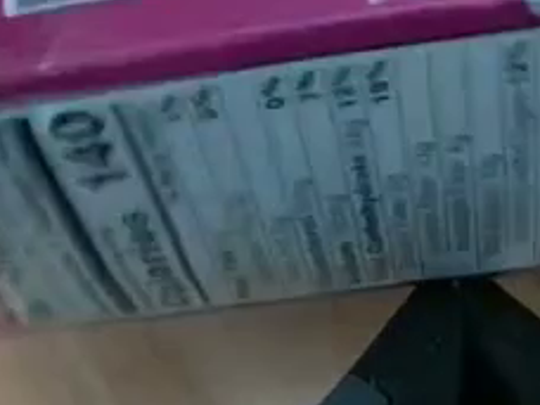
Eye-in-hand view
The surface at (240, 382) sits 12.7 centimeters from the camera.
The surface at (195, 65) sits 7.8 centimeters from the camera.
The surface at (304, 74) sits 7.7 centimeters from the camera.
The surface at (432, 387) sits 7.1 centimeters from the camera.
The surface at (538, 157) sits 8.3 centimeters from the camera.
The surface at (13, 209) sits 9.1 centimeters from the camera.
